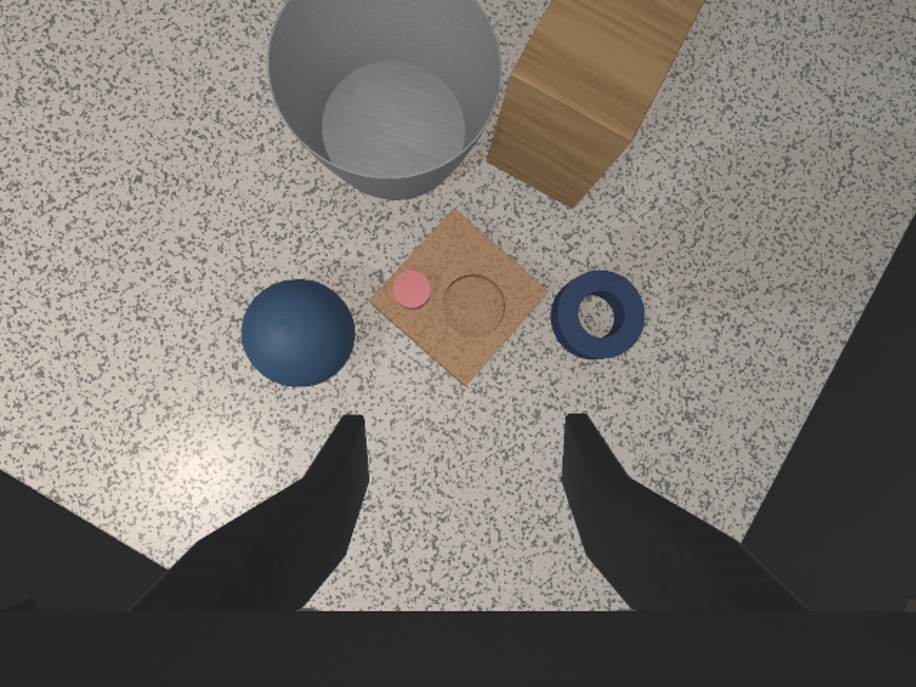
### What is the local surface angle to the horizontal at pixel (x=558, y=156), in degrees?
90 degrees

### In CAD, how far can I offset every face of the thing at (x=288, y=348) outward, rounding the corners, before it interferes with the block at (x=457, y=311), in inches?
0.6 inches

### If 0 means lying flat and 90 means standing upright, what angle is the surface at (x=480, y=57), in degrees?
79 degrees

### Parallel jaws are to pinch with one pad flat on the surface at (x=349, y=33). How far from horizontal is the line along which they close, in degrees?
13 degrees

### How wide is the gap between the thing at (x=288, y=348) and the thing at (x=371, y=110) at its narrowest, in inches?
2.5 inches

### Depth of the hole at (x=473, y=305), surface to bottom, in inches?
0.3 inches

